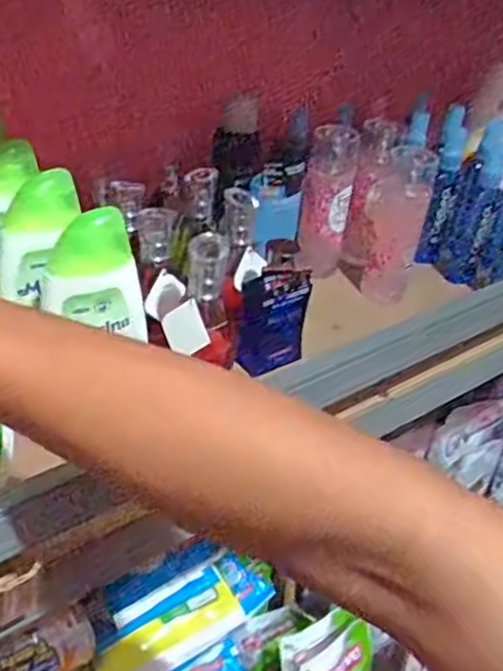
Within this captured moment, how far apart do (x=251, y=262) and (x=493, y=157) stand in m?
0.334

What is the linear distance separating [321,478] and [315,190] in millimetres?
443

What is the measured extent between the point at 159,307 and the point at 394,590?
0.325 metres

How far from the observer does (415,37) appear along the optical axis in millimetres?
699

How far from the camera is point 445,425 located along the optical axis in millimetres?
933

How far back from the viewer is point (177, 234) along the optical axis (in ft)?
1.971

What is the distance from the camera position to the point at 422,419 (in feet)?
3.041

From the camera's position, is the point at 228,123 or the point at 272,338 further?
the point at 228,123

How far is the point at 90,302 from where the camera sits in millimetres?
398

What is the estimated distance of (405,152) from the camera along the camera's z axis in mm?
605

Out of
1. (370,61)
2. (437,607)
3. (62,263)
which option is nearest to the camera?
(437,607)

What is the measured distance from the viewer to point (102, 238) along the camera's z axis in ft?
1.291

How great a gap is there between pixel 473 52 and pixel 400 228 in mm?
225

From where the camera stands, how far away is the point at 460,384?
2.993ft

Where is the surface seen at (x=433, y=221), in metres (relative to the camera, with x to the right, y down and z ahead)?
(0.201, -0.126, 0.737)

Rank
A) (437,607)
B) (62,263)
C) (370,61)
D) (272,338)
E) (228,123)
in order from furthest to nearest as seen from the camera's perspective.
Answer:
1. (370,61)
2. (228,123)
3. (272,338)
4. (62,263)
5. (437,607)

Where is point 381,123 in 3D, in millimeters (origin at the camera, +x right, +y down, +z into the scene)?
(131, -214, 675)

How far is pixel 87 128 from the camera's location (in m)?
0.611

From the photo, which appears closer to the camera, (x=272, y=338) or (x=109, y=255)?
(x=109, y=255)

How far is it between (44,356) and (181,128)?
40.0cm

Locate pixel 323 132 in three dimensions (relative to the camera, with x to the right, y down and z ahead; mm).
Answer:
(69, -193, 638)

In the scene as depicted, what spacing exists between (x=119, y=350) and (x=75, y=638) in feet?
1.384
